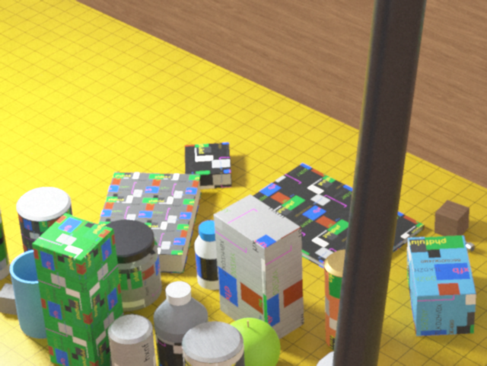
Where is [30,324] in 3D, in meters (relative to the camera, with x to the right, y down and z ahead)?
(-0.280, 0.185, 2.075)

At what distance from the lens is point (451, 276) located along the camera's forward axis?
6.705 feet

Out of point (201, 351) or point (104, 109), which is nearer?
point (201, 351)

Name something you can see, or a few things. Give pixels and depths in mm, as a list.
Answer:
- block [451,219]: 2197 mm
- book [157,210]: 2246 mm

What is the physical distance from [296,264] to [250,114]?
525 millimetres

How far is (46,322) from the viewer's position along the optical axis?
2.005 metres

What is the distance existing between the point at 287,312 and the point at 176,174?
1.168ft

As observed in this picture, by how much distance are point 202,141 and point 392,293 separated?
1.514 feet

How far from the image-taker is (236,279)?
6.712 ft

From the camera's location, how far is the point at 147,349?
6.199ft

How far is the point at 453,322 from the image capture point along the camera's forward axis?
2.043 meters

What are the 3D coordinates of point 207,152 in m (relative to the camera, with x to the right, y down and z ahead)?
(-0.054, -0.046, 2.368)

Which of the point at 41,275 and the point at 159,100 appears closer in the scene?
the point at 41,275

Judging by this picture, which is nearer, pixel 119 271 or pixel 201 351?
pixel 201 351

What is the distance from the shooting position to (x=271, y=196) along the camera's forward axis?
2301 mm

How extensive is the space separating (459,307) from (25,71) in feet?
3.101

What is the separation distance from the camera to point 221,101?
2.529 metres

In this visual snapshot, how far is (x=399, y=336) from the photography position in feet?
6.747
